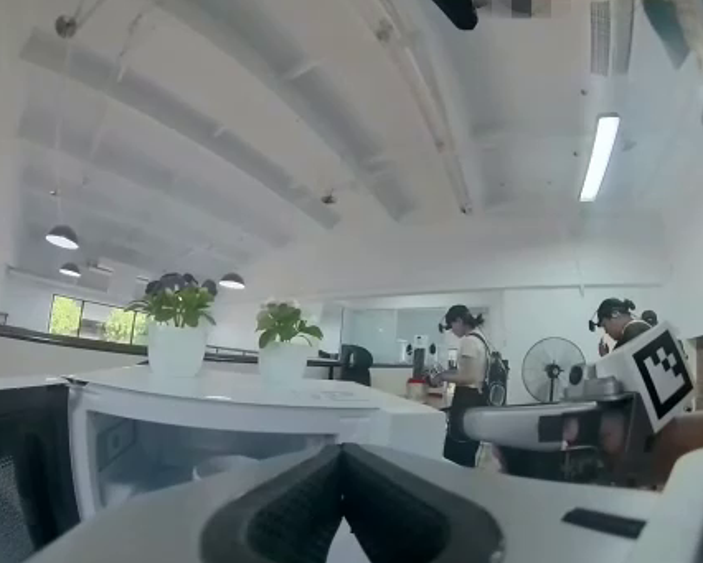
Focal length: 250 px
Note to self: check how much farther the spot at pixel column 142, row 225 is from the camera than the spot at pixel column 444, row 151. In m, please. Digits only.
1.07
Note to self: check how much farther the spot at pixel column 254, row 157 is from the camera than the spot at pixel column 367, row 466. In m, please. Digits only.
3.32
Note to self: check how much farther the spot at pixel column 467, row 136 is from the camera than the spot at pixel column 299, row 403. In m, please. Digits only.
2.41
What is the depth value of the spot at pixel column 212, row 144 (m)? Digits only.
3.05
Between the spot at pixel column 142, row 225 and the spot at pixel column 367, row 466, how far is it (m)? Digits only.
5.77
